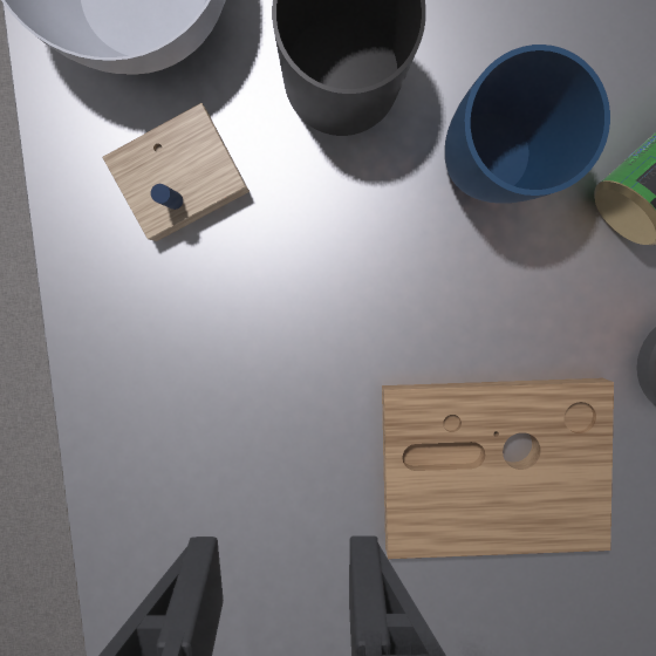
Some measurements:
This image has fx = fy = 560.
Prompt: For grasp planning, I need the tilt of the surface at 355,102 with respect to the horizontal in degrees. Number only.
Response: 90

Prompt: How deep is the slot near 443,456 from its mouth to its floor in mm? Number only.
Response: 13

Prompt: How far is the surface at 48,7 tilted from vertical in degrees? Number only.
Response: 27

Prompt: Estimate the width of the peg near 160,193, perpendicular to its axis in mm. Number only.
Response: 14

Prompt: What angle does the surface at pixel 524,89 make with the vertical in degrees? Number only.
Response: 6

